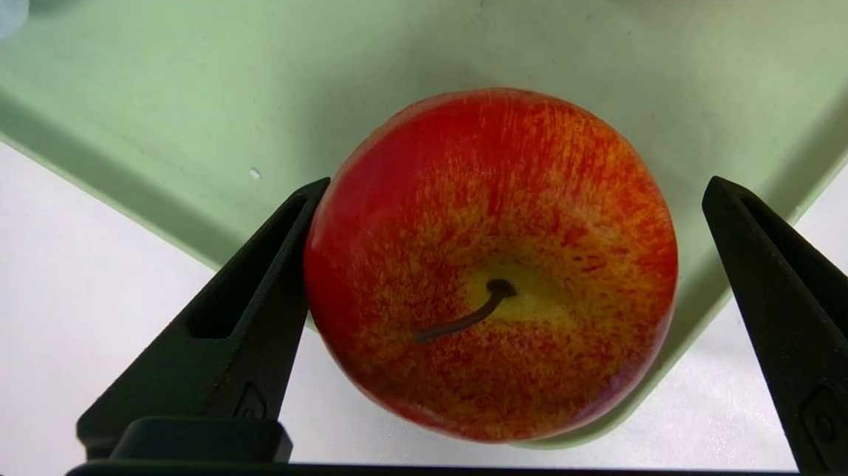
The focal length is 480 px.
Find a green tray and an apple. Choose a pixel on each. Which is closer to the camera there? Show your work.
Green tray: at (211, 63), depth ≈ 14.5 cm
Apple: at (490, 246), depth ≈ 8.3 cm
Comparison: 8.3 < 14.5
Closer: apple
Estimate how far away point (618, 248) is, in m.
0.08
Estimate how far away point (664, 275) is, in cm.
8.9
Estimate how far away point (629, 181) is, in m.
0.08
